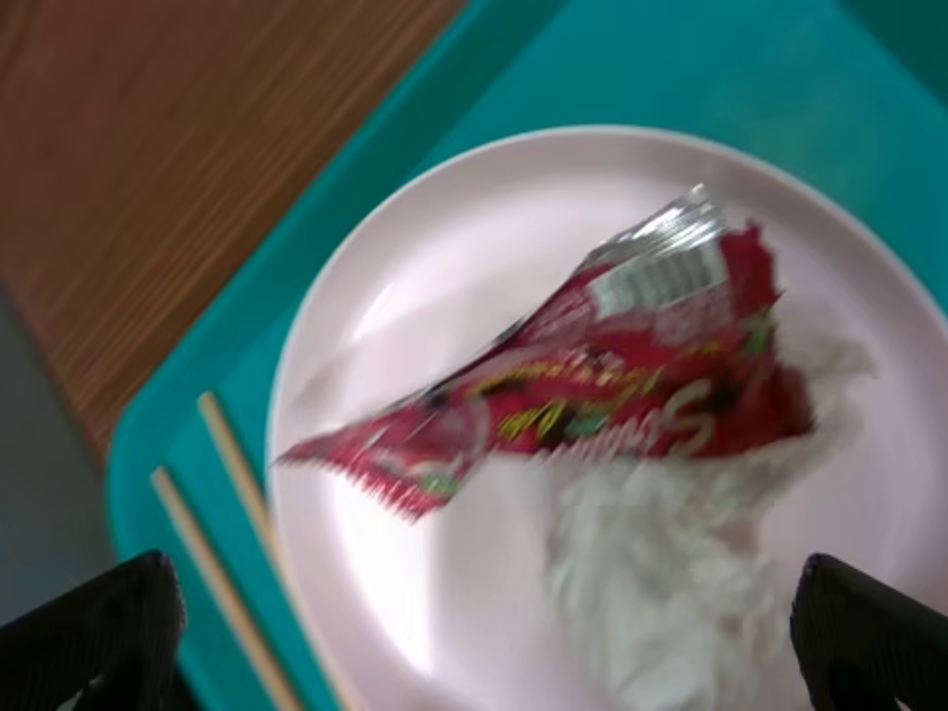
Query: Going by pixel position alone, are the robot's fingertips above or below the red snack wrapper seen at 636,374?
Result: below
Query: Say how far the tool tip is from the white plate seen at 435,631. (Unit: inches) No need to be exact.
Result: ~5 in
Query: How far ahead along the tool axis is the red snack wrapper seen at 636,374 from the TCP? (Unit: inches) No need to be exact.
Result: ~2 in
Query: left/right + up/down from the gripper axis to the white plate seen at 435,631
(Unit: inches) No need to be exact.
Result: left by 1 in, then down by 4 in
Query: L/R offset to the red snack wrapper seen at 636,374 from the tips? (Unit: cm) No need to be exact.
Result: right by 3 cm
